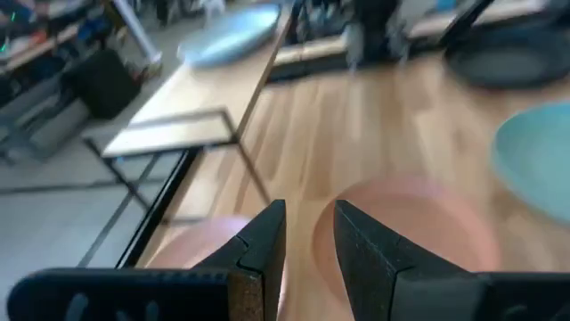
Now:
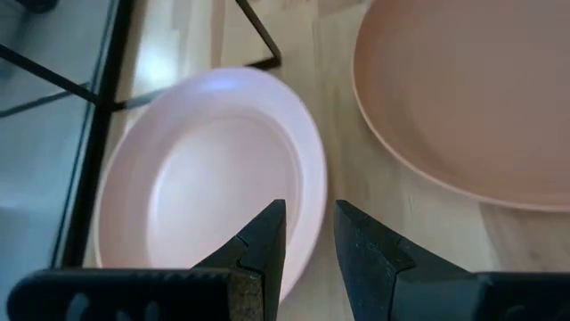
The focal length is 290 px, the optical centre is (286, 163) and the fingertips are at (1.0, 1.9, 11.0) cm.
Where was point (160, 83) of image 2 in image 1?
[198, 212]
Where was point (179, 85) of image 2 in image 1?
[212, 219]
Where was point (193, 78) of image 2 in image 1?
[222, 218]
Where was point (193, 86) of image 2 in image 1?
[220, 223]
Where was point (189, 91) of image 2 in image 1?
[216, 225]
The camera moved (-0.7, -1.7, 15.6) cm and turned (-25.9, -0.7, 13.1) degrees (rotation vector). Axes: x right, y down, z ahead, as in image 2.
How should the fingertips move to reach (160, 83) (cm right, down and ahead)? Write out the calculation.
In image 1: (198, 212)
Lens distortion: small
With the camera's turn undone = (198, 212) rotated by (25.9, 0.7, -13.1) degrees = (199, 98)
Disparity in x = 199 - 160 = 39 px
Pixels from centre = 199 - 286 = -87 px
Depth = (focal length · move right - pixels from centre · move ahead) / disparity = (290 · (-0.7) - (-87) · 15.6) / 39 = (-203 - (-1357.2)) / 39 = 1154.2 / 39 = 29.6 cm
Right of the camera ≈ -13.1 cm
Down from the camera ≈ -8.3 cm
Offset = (right, down, depth) - fingertips = (-13.1, -8.3, 29.6) - (1.0, 1.9, 11.0) = (-14.1, -10.2, 18.6) cm
Is that point where the fingertips would close? no
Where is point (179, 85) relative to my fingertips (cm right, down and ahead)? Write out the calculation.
In image 1: (212, 219)
Lens distortion: small
With the camera's turn undone = (212, 219) rotated by (25.9, 0.7, -13.1) degrees = (215, 102)
Disparity in x = 215 - 179 = 36 px
Pixels from centre = 215 - 286 = -71 px
Depth = (focal length · move right - pixels from centre · move ahead) / disparity = (290 · (-0.7) - (-71) · 15.6) / 36 = (-203 - (-1107.6)) / 36 = 904.6 / 36 = 25.1 cm
Right of the camera = (x - centre x) · depth / focal length = (179 - 286) · 25.1 / 290 = -9.3 cm
Down from the camera = (y - centre y) · depth / focal length = (85 - 163) · 25.1 / 290 = -6.8 cm
Offset = (right, down, depth) - fingertips = (-9.3, -6.8, 25.1) - (1.0, 1.9, 11.0) = (-10.3, -8.7, 14.1) cm
Is that point where the fingertips would close? no
